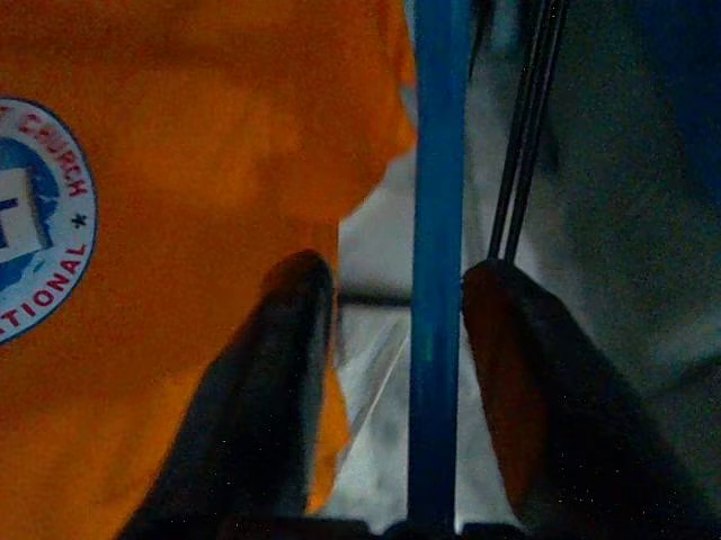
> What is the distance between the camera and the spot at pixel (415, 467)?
around 8.5 cm
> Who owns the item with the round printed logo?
I can't tell from the photo who owns it.
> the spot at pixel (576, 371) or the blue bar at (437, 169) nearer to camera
the spot at pixel (576, 371)
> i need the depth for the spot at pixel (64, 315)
around 16.2 cm
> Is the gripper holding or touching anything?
Possibly a blue strip between its fingers
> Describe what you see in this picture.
Two dark gripper fingers point inward on either side of a long blue strip, with orange fabric bearing a round logo on the left and a greyish background with thin dark cords on the right.
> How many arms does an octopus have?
Eight
